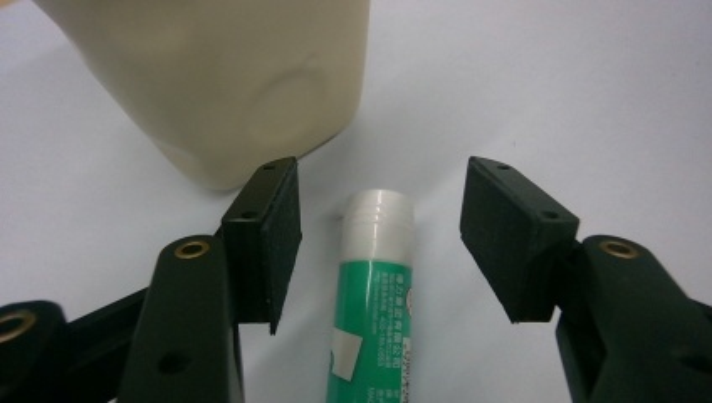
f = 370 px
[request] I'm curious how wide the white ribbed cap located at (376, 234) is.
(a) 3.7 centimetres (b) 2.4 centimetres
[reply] b
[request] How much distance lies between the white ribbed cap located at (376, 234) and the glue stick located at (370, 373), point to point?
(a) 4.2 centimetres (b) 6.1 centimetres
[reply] a
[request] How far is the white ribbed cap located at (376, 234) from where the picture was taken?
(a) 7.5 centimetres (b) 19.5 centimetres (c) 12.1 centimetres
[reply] c
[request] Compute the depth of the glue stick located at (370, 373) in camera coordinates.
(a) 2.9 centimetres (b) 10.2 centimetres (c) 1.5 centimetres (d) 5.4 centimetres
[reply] b
